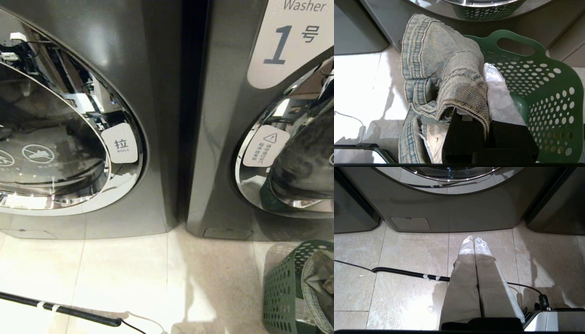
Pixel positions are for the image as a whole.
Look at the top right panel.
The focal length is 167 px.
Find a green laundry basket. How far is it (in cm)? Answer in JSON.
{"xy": [547, 90], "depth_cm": 53.2}
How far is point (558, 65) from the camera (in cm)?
43.8
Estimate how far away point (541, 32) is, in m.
0.549
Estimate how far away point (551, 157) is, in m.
0.432
